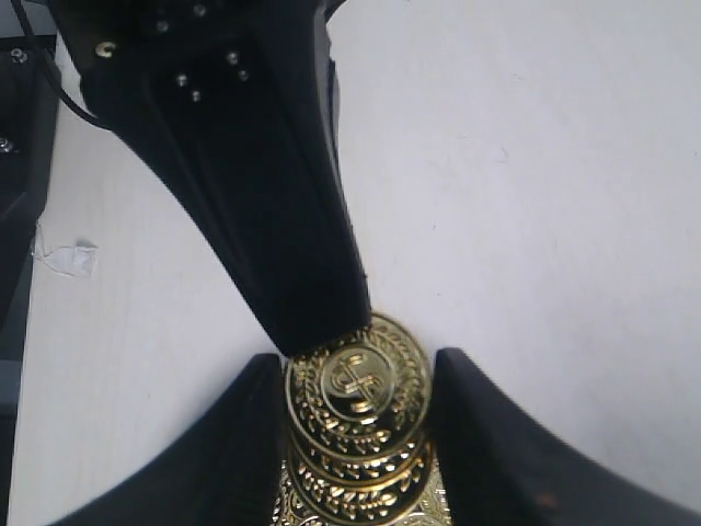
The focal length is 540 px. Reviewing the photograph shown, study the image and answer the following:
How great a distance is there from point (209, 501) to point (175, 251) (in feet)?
0.952

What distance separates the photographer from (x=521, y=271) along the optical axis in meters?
0.346

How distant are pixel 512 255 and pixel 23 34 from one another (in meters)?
0.377

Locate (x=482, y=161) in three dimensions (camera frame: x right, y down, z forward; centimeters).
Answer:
(9.4, -5.6, 37.9)

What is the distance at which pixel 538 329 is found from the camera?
1.083 ft

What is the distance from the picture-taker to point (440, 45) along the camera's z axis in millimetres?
423

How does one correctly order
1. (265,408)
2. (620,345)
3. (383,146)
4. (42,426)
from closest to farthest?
1. (265,408)
2. (42,426)
3. (620,345)
4. (383,146)

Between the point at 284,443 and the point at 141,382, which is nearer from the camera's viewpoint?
the point at 284,443

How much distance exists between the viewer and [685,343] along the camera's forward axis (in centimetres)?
33.1

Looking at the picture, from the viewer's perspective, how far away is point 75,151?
1.202 feet

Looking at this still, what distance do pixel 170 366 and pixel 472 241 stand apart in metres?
0.201

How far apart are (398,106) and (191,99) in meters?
0.315

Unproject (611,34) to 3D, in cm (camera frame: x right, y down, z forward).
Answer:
(21.1, -16.6, 43.7)

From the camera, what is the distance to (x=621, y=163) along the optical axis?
385 millimetres

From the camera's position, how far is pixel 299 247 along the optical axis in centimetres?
10.4

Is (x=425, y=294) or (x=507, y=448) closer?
(x=507, y=448)

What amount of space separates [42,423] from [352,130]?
0.260 meters

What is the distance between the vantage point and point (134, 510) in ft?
0.211

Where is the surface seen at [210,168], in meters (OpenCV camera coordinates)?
(-0.025, -0.013, 0.099)

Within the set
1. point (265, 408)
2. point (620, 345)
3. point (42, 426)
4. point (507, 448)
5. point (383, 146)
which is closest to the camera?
point (507, 448)

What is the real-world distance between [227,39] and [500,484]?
8.1cm

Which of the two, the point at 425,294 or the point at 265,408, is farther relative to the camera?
the point at 425,294

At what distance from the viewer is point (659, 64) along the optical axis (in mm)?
427
